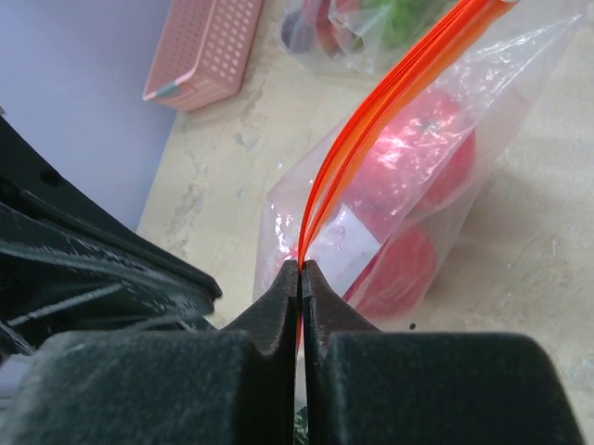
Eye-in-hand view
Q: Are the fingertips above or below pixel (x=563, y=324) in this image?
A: above
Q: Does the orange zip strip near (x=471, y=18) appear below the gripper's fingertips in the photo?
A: no
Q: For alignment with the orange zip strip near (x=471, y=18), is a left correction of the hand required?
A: no
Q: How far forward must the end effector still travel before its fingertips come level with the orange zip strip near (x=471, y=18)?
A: 2.9 centimeters
